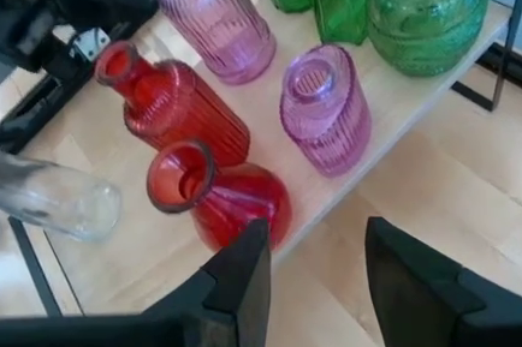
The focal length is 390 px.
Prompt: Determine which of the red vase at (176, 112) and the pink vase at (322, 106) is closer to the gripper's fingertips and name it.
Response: pink vase

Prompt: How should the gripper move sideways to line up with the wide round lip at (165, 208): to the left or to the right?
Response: left

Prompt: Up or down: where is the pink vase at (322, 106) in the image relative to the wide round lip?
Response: up

